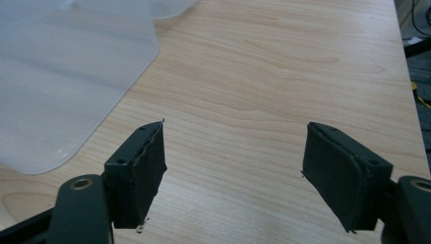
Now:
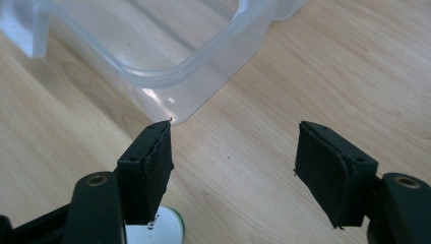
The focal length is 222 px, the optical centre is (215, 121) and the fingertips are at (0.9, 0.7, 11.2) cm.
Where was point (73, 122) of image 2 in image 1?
out of view
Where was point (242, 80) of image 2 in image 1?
[145, 87]
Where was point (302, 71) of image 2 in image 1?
[214, 56]
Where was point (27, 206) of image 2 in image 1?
out of view
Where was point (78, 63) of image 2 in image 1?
out of view
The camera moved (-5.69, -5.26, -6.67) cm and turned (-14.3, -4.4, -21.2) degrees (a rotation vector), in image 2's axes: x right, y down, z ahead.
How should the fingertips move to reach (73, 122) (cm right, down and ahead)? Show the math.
Match in image 1: out of view, so can't triangulate
Estimated depth ≈ 22.6 cm
Right of the camera = (x − centre x) × depth ÷ focal length = (73 − 215) × 22.6 ÷ 222 = -14.5 cm
Down from the camera = (y − centre y) × depth ÷ focal length = (122 − 121) × 22.6 ÷ 222 = 0.1 cm
From the fingertips = (right, down, depth) − fingertips = (-14.5, 0.1, 22.6) − (0.9, 0.7, 11.2) = (-15.4, -0.6, 11.4) cm
Between the fingers? no
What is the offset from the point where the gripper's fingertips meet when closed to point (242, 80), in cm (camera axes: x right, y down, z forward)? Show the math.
Match in image 1: (145, 87)
Lens distortion: small
With the camera's turn undone = (145, 87) rotated by (14.3, 4.4, 21.2) degrees = (186, 7)
Shift in y = 7 − 80 = -73 px
Pixels from centre = 7 − 121 = -114 px
Depth = (focal length × move down − pixels from centre × move ahead) ÷ shift = (222 × (-5.26) − (-114) × (-6.67)) ÷ (-73) = (-1167.72 − 760.38) ÷ (-73) = -1928.1 ÷ (-73) = 26.4 cm
Right of the camera = (x − centre x) × depth ÷ focal length = (242 − 215) × 26.4 ÷ 222 = 3.2 cm
Down from the camera = (y − centre y) × depth ÷ focal length = (80 − 121) × 26.4 ÷ 222 = -4.9 cm
From the fingertips = (right, down, depth) − fingertips = (3.2, -4.9, 26.4) − (0.9, 0.7, 11.2) = (2.3, -5.6, 15.2) cm
Between the fingers? no
